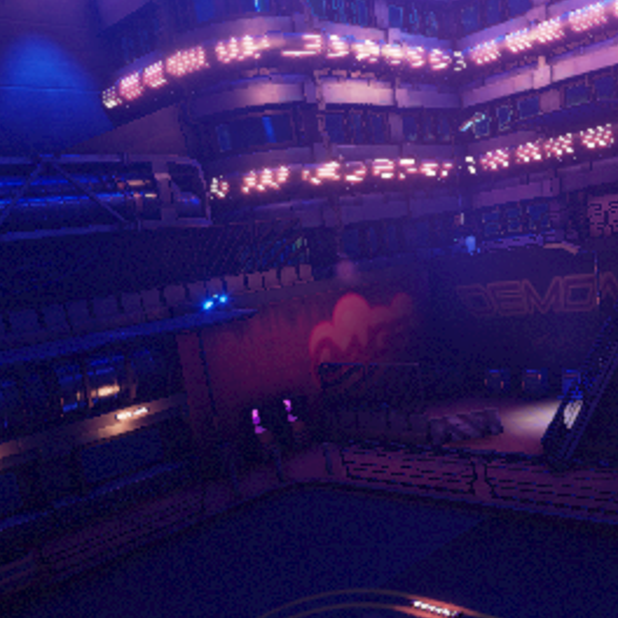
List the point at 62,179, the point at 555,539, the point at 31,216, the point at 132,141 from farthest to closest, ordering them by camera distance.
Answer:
the point at 132,141 > the point at 62,179 > the point at 31,216 > the point at 555,539

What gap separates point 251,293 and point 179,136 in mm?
7734

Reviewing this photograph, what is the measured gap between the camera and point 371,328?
106 feet

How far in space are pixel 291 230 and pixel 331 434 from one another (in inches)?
324

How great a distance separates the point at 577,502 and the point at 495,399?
13.0m

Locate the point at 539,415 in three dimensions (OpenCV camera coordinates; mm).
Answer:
(8566, 4024, 26886)

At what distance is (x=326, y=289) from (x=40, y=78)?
47.8 feet

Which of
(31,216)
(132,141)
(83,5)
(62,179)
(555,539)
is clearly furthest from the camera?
(83,5)

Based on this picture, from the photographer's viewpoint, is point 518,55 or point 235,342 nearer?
point 235,342

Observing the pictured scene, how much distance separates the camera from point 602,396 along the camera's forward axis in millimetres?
22007

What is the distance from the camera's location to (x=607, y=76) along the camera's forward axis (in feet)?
108

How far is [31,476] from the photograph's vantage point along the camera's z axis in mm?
22512

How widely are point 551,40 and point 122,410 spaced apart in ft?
79.0

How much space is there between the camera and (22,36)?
32.9m

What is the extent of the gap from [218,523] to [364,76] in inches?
820

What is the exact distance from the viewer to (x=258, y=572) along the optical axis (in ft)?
56.8

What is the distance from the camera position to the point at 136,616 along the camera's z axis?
16.0m

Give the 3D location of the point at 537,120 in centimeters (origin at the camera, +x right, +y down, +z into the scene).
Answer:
(942, -744, 3158)

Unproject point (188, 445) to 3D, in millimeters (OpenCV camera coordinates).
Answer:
(-4191, 4960, 26297)

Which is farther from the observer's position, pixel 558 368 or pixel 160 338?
pixel 558 368

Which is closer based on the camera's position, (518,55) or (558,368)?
(558,368)

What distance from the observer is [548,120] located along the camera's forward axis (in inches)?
1266

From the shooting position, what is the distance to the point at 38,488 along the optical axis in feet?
73.5
